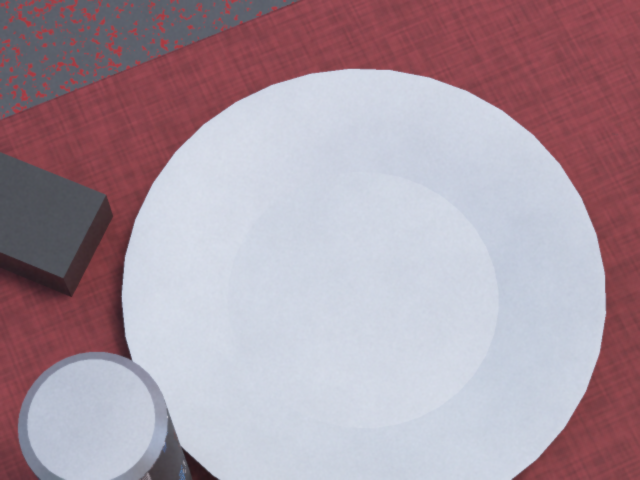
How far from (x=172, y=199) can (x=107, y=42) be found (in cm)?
111.0

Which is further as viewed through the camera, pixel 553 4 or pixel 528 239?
pixel 553 4

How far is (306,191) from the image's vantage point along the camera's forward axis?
2.422 feet

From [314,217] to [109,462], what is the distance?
20.6 centimetres

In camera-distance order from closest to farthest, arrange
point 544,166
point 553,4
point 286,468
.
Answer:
point 286,468 → point 544,166 → point 553,4

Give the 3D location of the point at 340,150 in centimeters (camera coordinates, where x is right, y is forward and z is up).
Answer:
(0.9, 74.1, 4.1)

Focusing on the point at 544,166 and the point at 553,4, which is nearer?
the point at 544,166

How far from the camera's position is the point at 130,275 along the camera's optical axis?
0.708m

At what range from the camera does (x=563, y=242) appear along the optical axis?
2.352 feet

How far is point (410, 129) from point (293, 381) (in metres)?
0.130

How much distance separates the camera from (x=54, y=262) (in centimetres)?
70.3

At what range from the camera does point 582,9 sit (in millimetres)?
776

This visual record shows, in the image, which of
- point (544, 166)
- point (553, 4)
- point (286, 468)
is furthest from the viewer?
point (553, 4)

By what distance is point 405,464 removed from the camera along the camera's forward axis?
0.685 meters

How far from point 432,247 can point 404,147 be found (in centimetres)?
4.9

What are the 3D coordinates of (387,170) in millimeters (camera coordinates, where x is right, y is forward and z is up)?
(31, 741, 32)

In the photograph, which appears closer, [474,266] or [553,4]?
[474,266]

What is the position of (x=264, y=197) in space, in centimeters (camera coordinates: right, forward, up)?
(-2.5, 73.6, 1.9)

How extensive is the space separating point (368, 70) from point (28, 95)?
1093 millimetres

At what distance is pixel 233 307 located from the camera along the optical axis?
0.718 meters

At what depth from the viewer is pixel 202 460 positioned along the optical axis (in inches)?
26.70

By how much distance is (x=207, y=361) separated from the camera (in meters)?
0.703

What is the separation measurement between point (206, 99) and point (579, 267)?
19.2 cm
